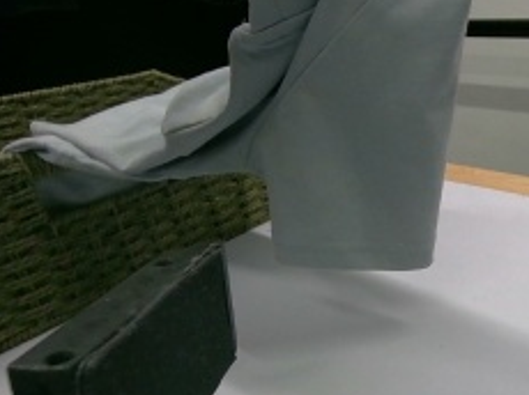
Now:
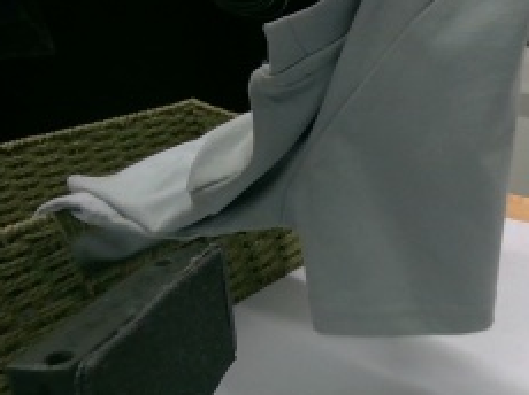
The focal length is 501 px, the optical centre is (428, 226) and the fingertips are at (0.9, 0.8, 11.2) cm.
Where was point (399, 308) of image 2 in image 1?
[352, 245]
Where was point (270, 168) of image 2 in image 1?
[240, 118]
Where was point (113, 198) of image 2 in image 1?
[80, 141]
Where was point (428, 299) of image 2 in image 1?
[378, 238]
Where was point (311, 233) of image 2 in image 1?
[276, 175]
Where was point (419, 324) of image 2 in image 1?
[370, 260]
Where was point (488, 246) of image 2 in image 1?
[431, 192]
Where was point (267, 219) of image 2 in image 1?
[235, 163]
